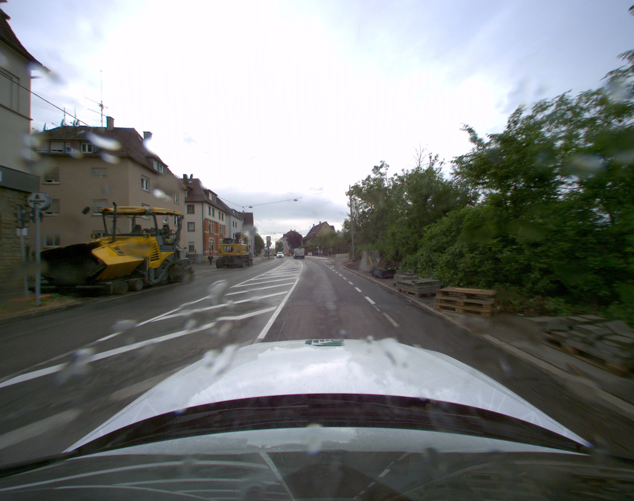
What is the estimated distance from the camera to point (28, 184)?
13.3 m

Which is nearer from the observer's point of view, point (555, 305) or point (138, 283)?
point (555, 305)

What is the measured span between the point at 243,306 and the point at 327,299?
253 centimetres

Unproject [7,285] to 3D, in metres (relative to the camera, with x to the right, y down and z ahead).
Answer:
(-15.57, 1.80, 11.78)

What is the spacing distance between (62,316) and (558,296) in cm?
1156

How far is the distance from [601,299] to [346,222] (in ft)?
136

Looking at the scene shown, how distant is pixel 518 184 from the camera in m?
6.00

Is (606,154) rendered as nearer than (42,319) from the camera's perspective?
Yes

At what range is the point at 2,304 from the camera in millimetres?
7111

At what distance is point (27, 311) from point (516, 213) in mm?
13002

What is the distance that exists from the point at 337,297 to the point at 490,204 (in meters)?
5.12

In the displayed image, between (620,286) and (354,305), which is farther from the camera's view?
(354,305)

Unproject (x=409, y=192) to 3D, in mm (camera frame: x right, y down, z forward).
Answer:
(5207, -3281, 13979)

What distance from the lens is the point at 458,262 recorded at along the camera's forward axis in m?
7.31

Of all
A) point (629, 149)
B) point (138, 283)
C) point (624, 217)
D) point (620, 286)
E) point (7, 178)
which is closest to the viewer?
point (620, 286)

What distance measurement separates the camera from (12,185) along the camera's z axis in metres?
12.4

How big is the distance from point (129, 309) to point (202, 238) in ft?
115

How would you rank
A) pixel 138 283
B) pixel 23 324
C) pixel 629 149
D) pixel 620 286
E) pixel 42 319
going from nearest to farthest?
pixel 620 286 → pixel 629 149 → pixel 23 324 → pixel 42 319 → pixel 138 283

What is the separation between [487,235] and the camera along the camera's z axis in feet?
21.5

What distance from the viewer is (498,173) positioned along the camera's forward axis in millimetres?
5773

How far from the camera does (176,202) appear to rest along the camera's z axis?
29872 mm

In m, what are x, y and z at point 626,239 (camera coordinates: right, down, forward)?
(4.63, -0.14, 3.59)

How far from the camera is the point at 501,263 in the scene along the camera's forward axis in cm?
623
